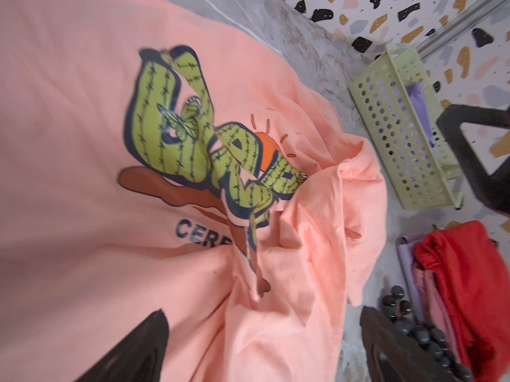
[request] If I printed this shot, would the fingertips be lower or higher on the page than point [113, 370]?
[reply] higher
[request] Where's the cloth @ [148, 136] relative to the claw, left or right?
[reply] left
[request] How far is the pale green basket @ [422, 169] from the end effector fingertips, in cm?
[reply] 41.9 cm
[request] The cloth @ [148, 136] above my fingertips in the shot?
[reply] yes
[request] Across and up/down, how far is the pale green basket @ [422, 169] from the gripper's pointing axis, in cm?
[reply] right 28.8 cm / down 3.7 cm
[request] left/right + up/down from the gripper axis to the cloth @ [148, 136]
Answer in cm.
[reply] left 8.5 cm / up 5.6 cm
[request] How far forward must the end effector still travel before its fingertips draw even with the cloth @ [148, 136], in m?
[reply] 0.104 m
